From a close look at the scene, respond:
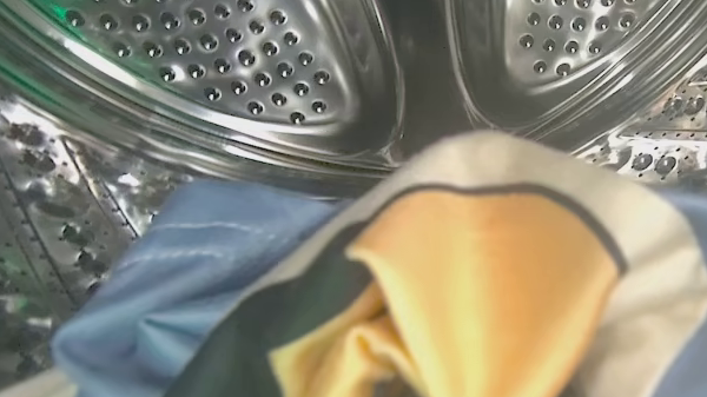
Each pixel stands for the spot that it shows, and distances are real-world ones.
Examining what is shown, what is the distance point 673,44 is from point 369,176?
0.732ft

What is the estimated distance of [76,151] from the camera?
375 mm

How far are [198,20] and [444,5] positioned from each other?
0.149m

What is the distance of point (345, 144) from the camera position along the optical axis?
414 millimetres

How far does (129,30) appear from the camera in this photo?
0.383 meters

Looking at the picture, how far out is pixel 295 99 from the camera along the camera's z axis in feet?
1.334

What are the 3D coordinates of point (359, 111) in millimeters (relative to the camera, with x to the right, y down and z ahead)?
(5, -59, 401)

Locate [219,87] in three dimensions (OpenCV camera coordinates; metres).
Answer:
(-0.084, -0.072, 0.405)

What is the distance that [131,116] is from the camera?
41.0 cm

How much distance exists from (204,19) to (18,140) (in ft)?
0.388

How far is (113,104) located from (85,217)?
93 mm

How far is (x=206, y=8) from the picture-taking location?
1.223ft

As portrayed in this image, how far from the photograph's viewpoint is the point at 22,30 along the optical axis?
0.382m

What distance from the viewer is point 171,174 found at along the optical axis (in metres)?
0.397

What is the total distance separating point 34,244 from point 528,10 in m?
0.293

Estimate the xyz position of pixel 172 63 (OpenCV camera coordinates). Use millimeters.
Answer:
(-110, -85, 397)

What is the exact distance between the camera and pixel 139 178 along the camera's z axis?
15.17 inches
